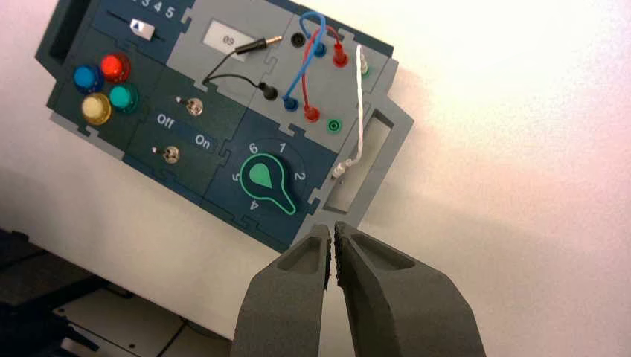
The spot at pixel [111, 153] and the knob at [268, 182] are 18.3 cm apart.
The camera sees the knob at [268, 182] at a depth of 28.5 cm.
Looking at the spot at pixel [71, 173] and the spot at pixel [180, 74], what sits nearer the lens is the spot at pixel [180, 74].
